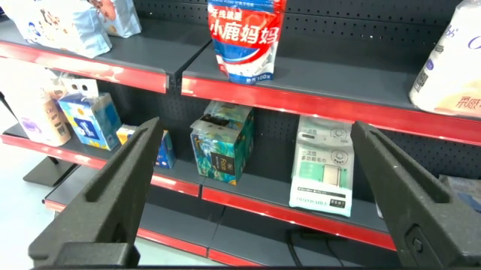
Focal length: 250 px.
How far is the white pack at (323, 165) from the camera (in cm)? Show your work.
Real size ≈ 16.5 cm
Edges: (294, 162), (352, 169)
Size in the image = √((352 - 294)² + (169 - 162)²) = 58 px
Distance from the camera = focal length · real size / size in the image = 250 · 16.5 / 58 = 71.1 cm
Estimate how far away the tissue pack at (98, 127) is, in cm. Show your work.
Real size ≈ 19.7 cm
Edges: (81, 93), (109, 149)
Size in the image = √((109 - 81)² + (149 - 93)²) = 63 px
Distance from the camera = focal length · real size / size in the image = 250 · 19.7 / 63 = 78.2 cm
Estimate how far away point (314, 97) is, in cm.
45.7
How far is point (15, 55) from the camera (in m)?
0.609
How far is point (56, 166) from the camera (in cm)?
139.1
